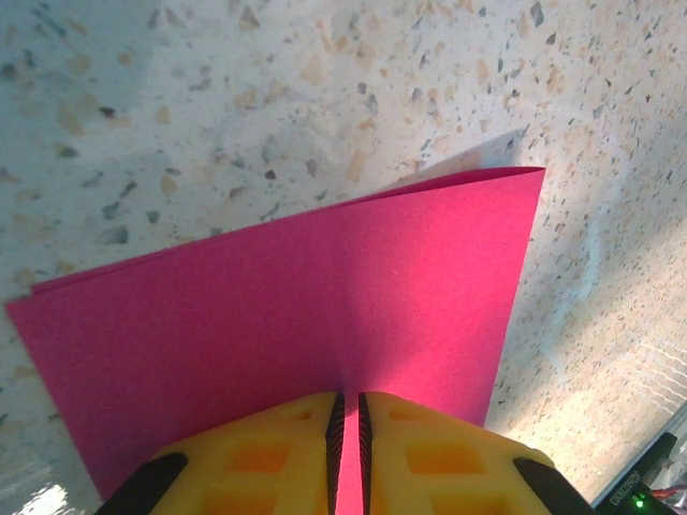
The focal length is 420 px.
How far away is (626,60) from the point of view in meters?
0.106

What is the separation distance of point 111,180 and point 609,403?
0.278 metres

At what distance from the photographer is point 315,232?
0.228ft

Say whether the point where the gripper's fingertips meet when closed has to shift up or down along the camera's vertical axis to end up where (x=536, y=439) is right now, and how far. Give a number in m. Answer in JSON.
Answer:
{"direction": "down", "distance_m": 0.048}

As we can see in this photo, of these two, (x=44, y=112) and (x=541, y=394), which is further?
(x=541, y=394)

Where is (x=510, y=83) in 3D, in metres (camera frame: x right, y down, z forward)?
(0.034, -0.035, 0.084)

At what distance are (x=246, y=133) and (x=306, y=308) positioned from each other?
3.2 centimetres

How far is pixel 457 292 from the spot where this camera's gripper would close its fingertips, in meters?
0.037

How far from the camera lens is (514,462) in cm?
6.0

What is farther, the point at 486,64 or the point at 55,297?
the point at 486,64

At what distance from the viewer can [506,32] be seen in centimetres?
7.8

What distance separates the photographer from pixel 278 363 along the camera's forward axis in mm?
76

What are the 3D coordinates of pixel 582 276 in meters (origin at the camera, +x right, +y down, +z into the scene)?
(0.083, 0.007, 0.144)

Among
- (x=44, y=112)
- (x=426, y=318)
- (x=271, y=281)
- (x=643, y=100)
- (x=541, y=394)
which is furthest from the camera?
(x=541, y=394)

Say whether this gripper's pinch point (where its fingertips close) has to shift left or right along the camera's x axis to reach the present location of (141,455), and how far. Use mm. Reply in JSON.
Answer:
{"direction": "left", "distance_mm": 34}

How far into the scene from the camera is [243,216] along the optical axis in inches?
2.45

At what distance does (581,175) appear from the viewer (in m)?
0.116

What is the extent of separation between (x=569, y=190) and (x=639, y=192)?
50 millimetres

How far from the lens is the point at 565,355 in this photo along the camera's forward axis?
165 mm

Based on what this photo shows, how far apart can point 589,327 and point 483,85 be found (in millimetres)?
131

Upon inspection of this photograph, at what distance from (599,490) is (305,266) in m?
0.386

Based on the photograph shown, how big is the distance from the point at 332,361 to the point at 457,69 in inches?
2.36

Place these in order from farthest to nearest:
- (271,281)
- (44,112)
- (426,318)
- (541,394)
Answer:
1. (541,394)
2. (426,318)
3. (271,281)
4. (44,112)

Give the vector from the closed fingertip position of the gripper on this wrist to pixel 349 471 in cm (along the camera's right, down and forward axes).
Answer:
(0.0, 2.4, 2.0)

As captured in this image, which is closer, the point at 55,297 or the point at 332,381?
the point at 55,297

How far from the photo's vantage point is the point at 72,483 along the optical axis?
0.063 meters

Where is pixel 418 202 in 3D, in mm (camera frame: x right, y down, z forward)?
(14, -10, 79)
